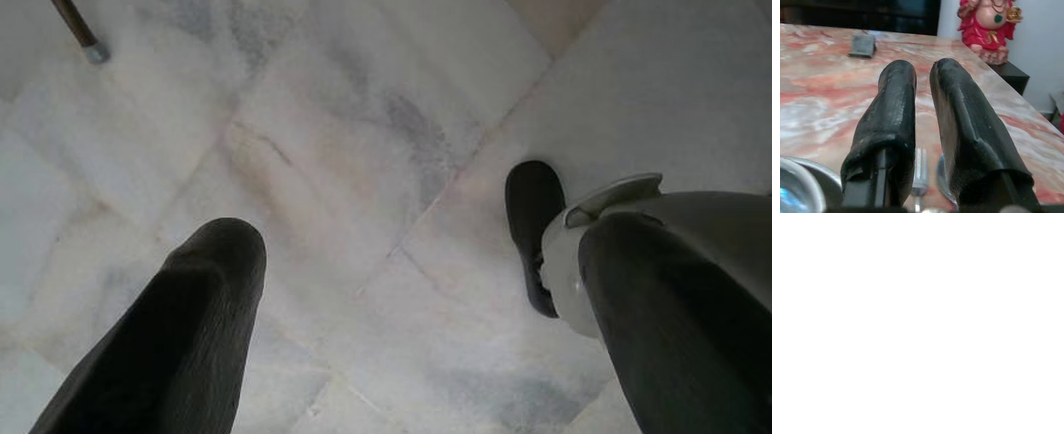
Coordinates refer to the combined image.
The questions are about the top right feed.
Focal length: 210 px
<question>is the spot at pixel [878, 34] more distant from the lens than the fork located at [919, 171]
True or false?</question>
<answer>True</answer>
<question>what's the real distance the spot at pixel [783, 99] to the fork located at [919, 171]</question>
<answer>~252 millimetres</answer>
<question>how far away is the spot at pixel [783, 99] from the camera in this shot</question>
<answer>~331 millimetres</answer>
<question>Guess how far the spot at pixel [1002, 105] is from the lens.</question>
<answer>~410 millimetres</answer>
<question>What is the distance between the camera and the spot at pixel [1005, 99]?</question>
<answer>~431 millimetres</answer>
